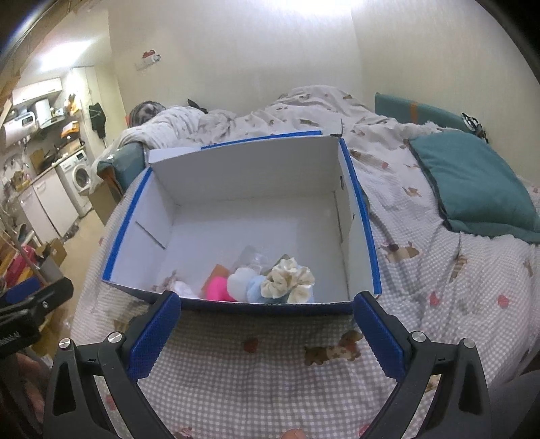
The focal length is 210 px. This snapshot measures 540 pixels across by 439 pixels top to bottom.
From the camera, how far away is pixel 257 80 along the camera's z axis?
1.32 m

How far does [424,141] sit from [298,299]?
0.76 metres

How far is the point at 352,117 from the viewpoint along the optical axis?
39.43 inches

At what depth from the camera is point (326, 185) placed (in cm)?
35.1

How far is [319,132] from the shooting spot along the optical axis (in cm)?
48.3

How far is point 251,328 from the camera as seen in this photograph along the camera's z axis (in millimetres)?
250

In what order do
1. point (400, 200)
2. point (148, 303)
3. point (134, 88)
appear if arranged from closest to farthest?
1. point (148, 303)
2. point (400, 200)
3. point (134, 88)

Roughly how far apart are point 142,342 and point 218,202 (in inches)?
14.19

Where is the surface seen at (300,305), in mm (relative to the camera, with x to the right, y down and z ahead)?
(29, 65, 180)

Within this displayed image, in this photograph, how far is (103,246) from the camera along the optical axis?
0.40 meters

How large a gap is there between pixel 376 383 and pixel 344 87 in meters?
1.94

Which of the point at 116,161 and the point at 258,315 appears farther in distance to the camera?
the point at 116,161

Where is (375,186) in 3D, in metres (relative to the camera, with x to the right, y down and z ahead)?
(0.257, -0.114, 0.445)

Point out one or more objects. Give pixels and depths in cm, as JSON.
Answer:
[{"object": "cream scrunchie", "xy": [289, 280], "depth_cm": 20.4}, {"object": "blue box", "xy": [363, 216], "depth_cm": 20.0}]

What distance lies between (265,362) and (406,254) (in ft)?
0.91

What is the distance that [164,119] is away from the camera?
86.5 centimetres

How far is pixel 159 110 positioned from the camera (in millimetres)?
956

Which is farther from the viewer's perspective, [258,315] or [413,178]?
[413,178]
